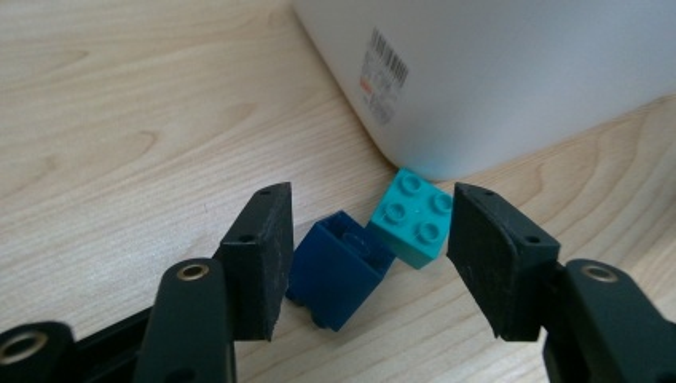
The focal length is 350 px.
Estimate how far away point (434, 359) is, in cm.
14.2
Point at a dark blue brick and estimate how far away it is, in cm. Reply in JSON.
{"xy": [335, 270], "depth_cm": 12.5}
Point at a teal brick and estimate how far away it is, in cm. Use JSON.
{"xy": [410, 216], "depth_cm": 14.8}
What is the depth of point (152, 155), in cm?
16.2
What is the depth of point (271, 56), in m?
0.20
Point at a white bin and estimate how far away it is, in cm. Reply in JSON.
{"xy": [509, 72], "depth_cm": 10.0}
